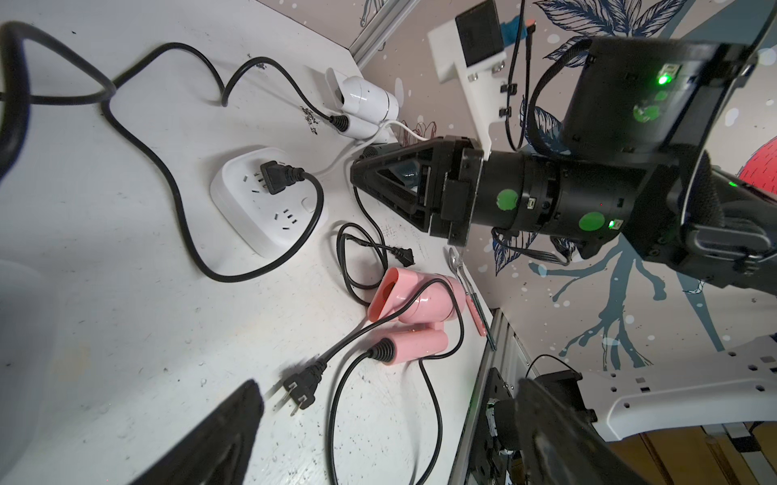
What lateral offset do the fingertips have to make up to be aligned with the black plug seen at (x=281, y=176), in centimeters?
Estimate: 10 centimeters to the left.
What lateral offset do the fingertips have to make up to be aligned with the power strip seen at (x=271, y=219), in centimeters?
Estimate: 11 centimeters to the left.
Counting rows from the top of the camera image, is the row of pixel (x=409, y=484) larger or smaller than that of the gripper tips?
The row number is larger for pixel (x=409, y=484).
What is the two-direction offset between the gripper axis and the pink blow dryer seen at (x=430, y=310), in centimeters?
Move the gripper 6 centimeters to the right and 15 centimeters down.
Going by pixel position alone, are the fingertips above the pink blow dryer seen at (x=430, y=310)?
Nope.
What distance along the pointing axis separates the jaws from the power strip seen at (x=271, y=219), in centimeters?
About 17 centimeters.
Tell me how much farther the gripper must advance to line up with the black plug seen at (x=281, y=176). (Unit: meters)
It's 0.20 meters.
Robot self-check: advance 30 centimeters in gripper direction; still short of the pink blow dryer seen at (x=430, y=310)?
Nope
